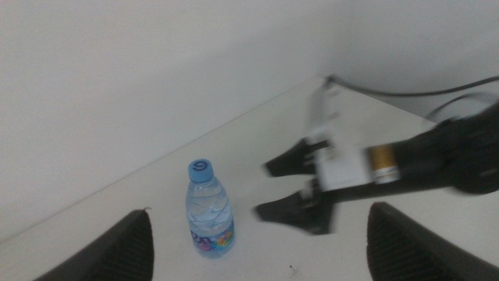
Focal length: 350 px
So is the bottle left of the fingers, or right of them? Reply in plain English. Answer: To grasp the bottle, the jaws have to slide left.
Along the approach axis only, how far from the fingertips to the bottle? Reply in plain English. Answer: The axial distance from the jaws to the bottle is 313 millimetres.
